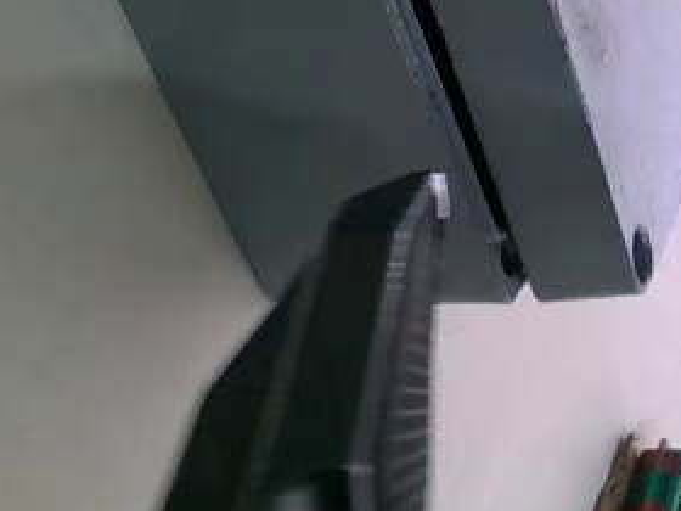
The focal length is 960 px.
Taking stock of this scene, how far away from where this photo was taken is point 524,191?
115 millimetres

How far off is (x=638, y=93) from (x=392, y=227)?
0.194 feet

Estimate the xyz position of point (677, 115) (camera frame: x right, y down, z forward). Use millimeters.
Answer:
(51, -21, 137)

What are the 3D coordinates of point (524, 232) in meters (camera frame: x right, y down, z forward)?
(0.023, -0.003, 0.115)

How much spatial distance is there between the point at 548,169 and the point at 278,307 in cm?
5.0

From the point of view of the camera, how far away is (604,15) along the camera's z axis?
0.12 metres

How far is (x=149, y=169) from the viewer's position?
13.5 centimetres

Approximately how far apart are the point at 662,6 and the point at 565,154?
0.145 feet

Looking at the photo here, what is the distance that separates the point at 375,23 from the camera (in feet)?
0.36

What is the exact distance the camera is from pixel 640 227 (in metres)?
0.12

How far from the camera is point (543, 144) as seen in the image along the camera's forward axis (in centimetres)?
11.2

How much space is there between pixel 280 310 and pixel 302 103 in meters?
0.05

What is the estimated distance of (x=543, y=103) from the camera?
0.11 m

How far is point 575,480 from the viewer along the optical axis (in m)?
0.25

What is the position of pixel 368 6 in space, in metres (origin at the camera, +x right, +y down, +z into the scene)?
(0.003, -0.030, 0.110)

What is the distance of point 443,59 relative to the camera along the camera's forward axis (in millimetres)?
114

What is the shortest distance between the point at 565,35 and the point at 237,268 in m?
0.07
